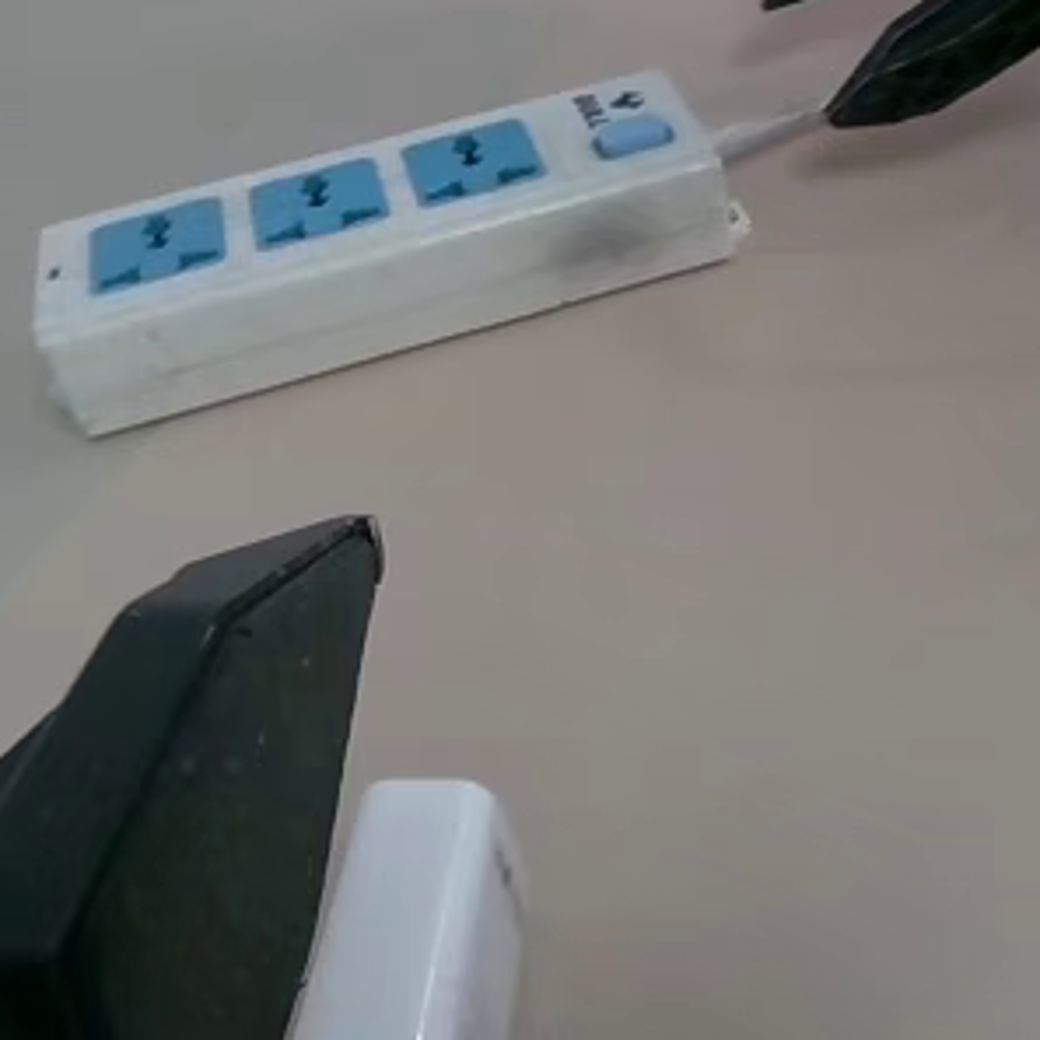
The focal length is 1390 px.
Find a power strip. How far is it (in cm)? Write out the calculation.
Location: (260, 281)
Endpoints: (36, 341), (719, 155)
Size in pixels = √((719 − 36)² + (341 − 155)²) = 708 px
True size ≈ 16.4 cm
Distance from the camera = focal length × true size ÷ size in pixels = 1390 × 16.4 ÷ 708 = 32.2 cm
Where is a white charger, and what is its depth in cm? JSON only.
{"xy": [400, 1038], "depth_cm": 18.4}
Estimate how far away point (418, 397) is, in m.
0.329
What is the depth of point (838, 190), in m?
0.373
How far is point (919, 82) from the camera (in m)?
0.366
